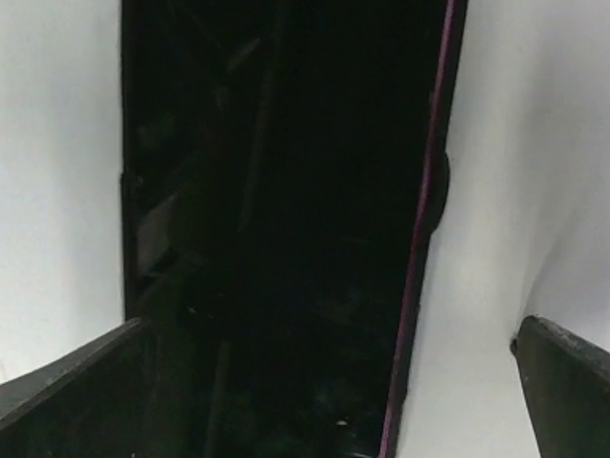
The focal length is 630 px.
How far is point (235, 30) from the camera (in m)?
0.143
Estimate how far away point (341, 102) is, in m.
0.142
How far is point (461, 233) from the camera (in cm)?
15.0
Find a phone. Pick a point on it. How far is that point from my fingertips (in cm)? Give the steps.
Where the fingertips would meet: at (333, 325), depth ≈ 14.9 cm
Phone: at (292, 21), depth ≈ 13.9 cm
Ahead = object depth - fingertip depth = 13.9 - 14.9 = -1.0 cm
Right of the fingertips ≈ -0.9 cm
Down from the fingertips ≈ -6.9 cm
Total distance = √(ahead² + right² + down²) = √((-1.0)² + (-0.9)² + (-6.9)²) = 7.0 cm
